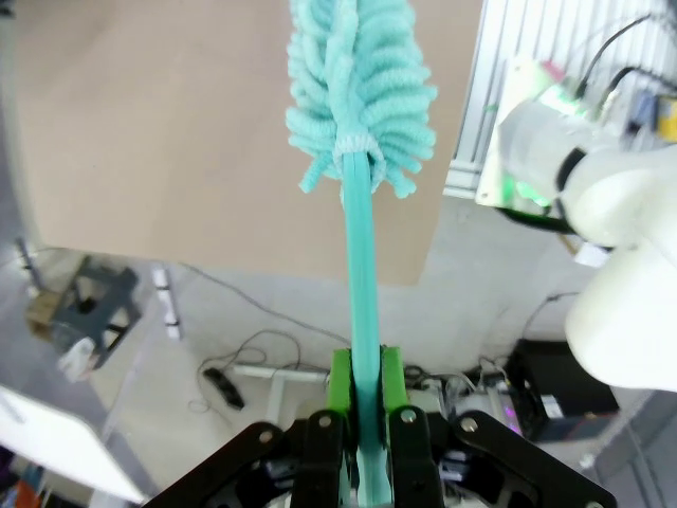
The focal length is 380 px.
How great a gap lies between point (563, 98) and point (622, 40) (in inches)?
7.08

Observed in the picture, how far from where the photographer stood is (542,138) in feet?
1.40

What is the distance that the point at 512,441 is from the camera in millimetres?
90

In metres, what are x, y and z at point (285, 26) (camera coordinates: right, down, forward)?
(-0.060, -0.239, 0.341)

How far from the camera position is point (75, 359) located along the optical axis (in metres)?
1.27

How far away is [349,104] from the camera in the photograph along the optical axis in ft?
0.42

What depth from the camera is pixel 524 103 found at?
486 millimetres

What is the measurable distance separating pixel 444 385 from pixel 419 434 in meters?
1.94

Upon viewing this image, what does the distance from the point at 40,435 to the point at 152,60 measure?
1.35m

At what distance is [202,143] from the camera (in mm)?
413

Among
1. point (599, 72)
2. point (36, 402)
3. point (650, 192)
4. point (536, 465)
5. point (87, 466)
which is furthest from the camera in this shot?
point (87, 466)

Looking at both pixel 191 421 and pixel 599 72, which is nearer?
pixel 599 72

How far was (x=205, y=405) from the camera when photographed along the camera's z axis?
7.174 feet

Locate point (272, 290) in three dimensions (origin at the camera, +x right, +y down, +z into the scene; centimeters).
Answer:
(-30.9, 13.1, 165.7)

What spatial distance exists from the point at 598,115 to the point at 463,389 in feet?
5.57

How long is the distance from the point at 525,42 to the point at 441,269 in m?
1.17

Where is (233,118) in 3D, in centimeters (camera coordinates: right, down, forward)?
(-12.3, -15.9, 39.7)

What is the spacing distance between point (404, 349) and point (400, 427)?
1786 mm

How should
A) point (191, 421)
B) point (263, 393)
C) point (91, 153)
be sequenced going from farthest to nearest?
point (191, 421)
point (263, 393)
point (91, 153)

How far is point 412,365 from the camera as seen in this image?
1878mm

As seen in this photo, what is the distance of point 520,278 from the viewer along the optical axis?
1.57 m

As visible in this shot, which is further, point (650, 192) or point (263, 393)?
point (263, 393)
